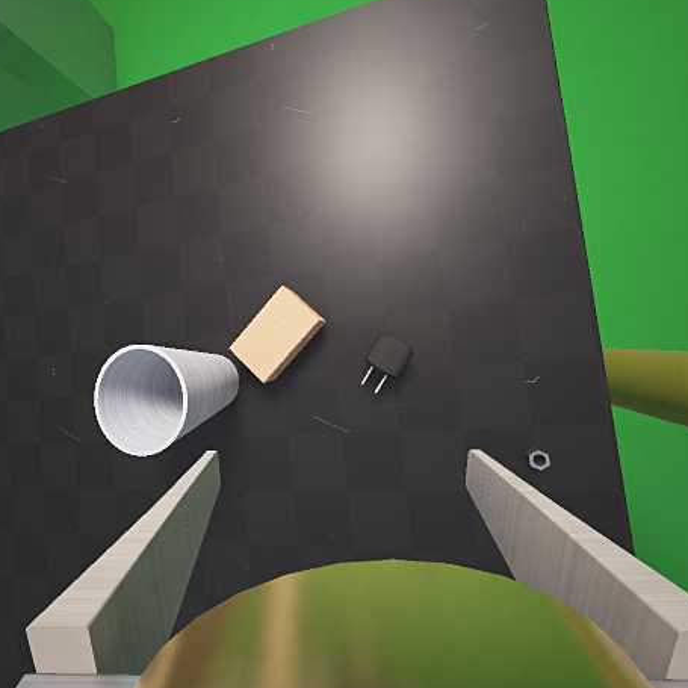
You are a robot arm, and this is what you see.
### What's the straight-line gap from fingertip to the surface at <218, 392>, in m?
0.153 m

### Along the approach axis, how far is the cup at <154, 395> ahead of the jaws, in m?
0.134 m

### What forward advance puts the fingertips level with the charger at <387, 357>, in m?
0.123 m

